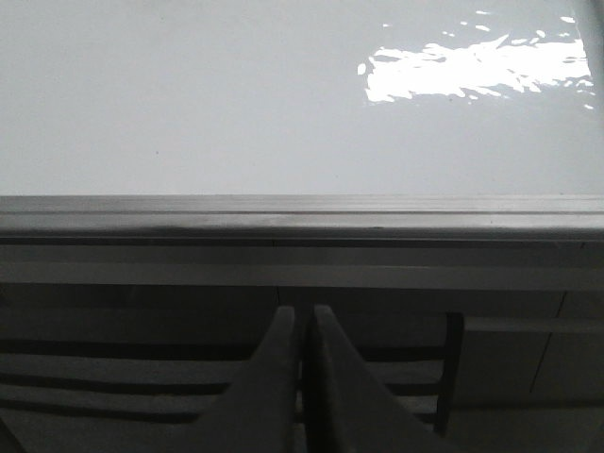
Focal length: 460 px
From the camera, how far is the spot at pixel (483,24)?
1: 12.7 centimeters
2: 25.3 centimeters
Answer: 2
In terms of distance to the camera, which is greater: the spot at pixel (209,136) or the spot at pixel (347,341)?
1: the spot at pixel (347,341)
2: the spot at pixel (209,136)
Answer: 2
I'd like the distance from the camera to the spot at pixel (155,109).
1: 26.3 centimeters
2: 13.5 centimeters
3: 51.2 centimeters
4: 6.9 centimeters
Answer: 1
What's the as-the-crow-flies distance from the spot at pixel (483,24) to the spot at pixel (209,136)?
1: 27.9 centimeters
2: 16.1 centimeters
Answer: 2
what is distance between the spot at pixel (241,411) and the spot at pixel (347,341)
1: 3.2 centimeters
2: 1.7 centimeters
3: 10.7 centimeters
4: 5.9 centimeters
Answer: 1
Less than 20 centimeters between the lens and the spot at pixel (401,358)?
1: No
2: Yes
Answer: 1
